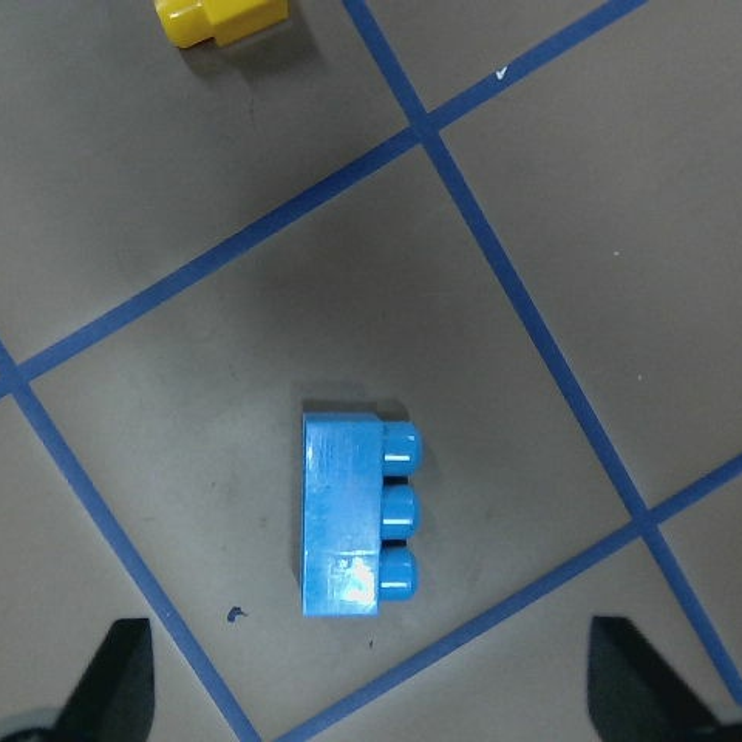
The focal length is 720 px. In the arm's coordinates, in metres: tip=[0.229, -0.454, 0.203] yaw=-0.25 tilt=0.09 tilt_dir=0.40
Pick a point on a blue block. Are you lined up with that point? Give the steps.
Blue block: pixel (351, 513)
Going straight down, the gripper lands at: (323, 472)
Gap right in the picture ≈ 0.013 m
Gap up in the picture ≈ -0.020 m
Picture right, in the arm's axes = (cos(yaw), sin(yaw)) = (cos(-0.25), sin(-0.25)) = (0.969, -0.247)
Picture up, in the arm's axes = (-sin(yaw), cos(yaw)) = (0.247, 0.969)
Move = gap right · picture right + gap up · picture up = 0.013 · (0.969, -0.247) + (-0.020) · (0.247, 0.969) = (0.008, -0.023) m
Goal = tip + move = (0.229, -0.454) + (0.008, -0.023) = (0.237, -0.477) m
Distance to move = √(0.008² + (-0.023)²) = 0.024 m
Lined up (within 0.02 m)? 0.024 ≥ 0.02, so no
